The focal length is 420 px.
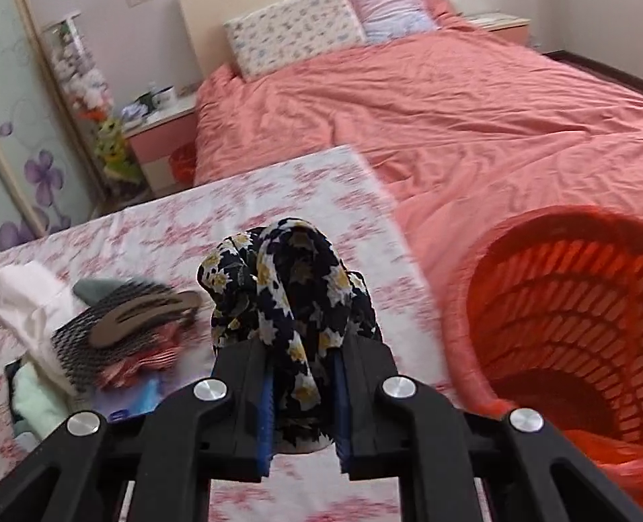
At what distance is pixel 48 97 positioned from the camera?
71.59 inches

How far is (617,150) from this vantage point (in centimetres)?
77.5

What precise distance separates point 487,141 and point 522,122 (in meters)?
0.157

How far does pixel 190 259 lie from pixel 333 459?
0.264 metres

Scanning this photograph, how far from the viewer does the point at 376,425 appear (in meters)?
0.074

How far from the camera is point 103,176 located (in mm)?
2274

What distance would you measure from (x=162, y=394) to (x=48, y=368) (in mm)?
94

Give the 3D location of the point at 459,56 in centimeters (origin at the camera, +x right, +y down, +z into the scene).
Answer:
(60.2, -85.5, 154.3)

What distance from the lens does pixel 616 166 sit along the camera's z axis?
2.402 feet

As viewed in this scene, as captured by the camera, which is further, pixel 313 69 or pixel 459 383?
pixel 313 69

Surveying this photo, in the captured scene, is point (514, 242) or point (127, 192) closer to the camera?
point (514, 242)

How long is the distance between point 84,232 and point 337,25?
1.812m

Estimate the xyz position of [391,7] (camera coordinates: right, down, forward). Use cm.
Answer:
(39.1, -133.7, 189.0)

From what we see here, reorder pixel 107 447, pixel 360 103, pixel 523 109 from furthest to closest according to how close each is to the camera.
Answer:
pixel 360 103 → pixel 523 109 → pixel 107 447

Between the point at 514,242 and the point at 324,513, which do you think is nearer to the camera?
the point at 324,513

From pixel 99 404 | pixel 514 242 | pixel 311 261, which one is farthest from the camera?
pixel 514 242

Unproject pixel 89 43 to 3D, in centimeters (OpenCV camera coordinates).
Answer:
(-130.8, -118.9, 182.9)

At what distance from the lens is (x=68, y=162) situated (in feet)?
6.468

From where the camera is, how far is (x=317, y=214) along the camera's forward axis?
43.0 cm

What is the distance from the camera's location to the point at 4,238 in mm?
1327

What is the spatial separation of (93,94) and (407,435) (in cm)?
235.0

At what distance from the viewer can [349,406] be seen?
0.077 m

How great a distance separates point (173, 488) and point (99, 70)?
2508mm
